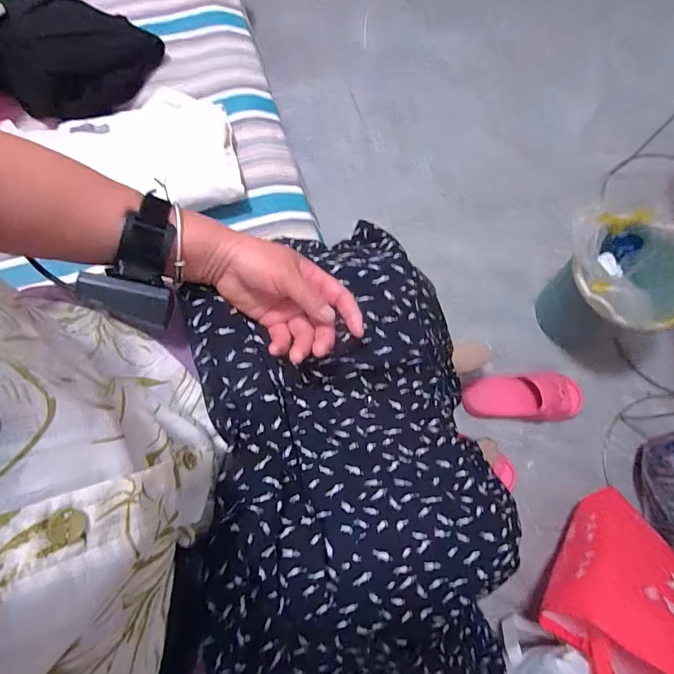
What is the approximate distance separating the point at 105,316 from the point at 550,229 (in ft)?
3.907

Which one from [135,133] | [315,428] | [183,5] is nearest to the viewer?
[315,428]

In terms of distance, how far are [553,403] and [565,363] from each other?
0.529 ft

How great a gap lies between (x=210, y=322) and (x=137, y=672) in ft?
0.818

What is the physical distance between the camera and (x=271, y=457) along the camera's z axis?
0.350 meters

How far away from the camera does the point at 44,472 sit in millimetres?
161

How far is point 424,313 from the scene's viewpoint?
0.435 metres

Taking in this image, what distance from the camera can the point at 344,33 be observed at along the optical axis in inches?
57.10

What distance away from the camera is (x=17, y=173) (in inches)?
10.98

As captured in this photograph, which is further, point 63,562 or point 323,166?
point 323,166

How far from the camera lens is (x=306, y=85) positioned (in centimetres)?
122.4

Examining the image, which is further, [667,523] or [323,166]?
[323,166]

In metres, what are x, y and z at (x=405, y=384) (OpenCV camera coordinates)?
(0.073, 0.050, 0.424)

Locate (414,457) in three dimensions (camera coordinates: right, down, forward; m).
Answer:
(0.077, 0.119, 0.394)

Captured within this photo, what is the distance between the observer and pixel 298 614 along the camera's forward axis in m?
0.314

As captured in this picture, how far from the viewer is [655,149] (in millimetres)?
1221

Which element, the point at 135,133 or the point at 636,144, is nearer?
the point at 135,133

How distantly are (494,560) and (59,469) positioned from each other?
36.2 cm

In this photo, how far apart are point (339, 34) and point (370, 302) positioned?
146.5 centimetres

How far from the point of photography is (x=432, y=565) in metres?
0.350

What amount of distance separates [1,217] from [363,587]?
386 millimetres

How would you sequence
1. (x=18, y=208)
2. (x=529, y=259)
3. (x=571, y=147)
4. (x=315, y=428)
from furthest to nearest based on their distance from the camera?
1. (x=571, y=147)
2. (x=529, y=259)
3. (x=315, y=428)
4. (x=18, y=208)

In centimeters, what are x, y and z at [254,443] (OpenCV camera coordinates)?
(-7.3, 9.4, 35.6)
